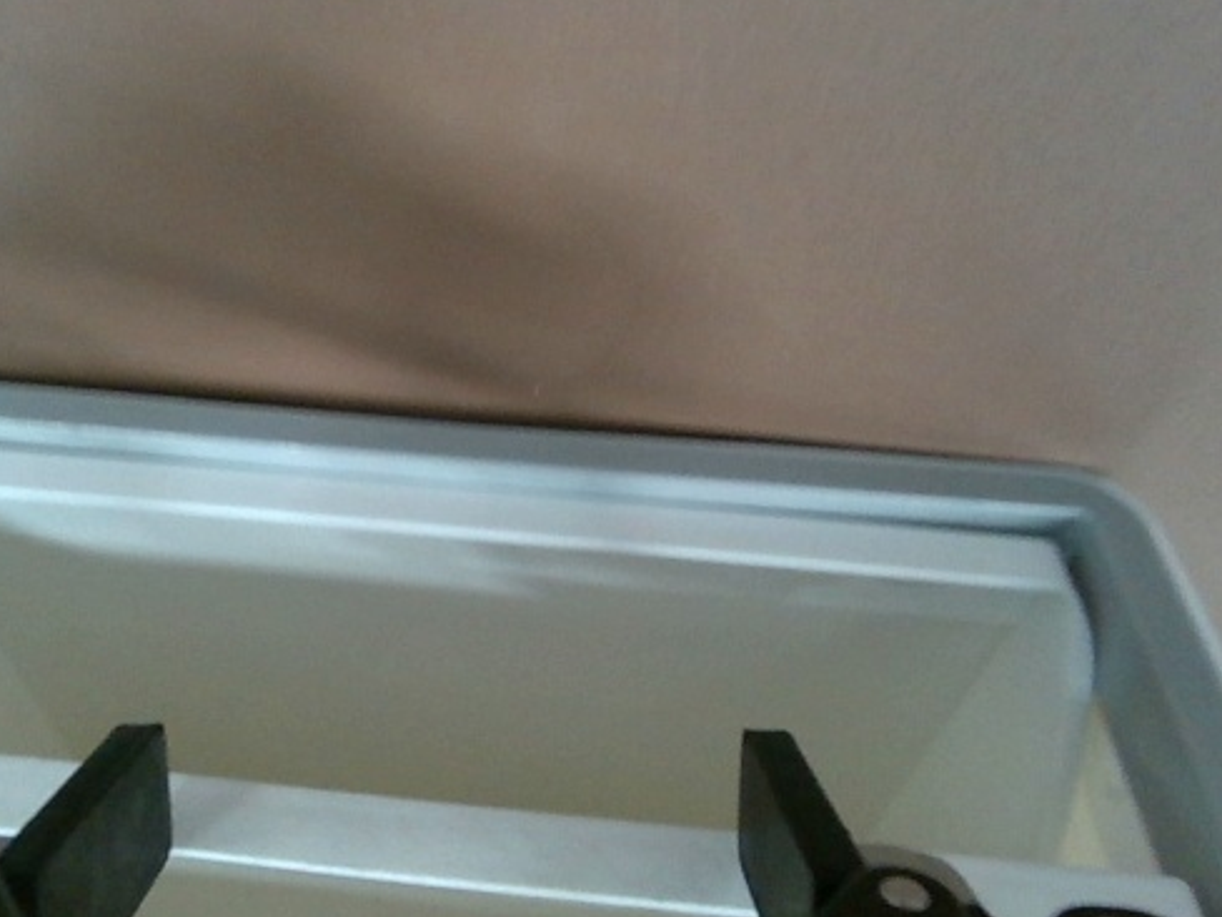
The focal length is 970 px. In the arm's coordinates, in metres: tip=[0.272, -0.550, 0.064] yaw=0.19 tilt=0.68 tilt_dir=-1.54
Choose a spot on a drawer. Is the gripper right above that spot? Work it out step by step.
Drawer: pixel (459, 554)
Where the gripper would land: (455, 783)
Gap right in the picture: about -0.007 m
Gap up in the picture: about -0.001 m
Picture right, in the arm's axes = (cos(yaw), sin(yaw)) = (cos(0.19), sin(0.19)) = (0.982, 0.189)
Picture up, in the arm's axes = (-sin(yaw), cos(yaw)) = (-0.189, 0.982)
Move = gap right * picture right + gap up * picture up = -0.007 * (0.982, 0.189) + (-0.001) * (-0.189, 0.982) = (-0.007, -0.002) m
Target = tip + move = (0.272, -0.550) + (-0.007, -0.002) = (0.265, -0.552) m
Length of the move = sqrt((-0.007)^2 + (-0.002)^2) = 0.007 m
Lined up (within 0.02 m)? 0.007 < 0.02, so yes
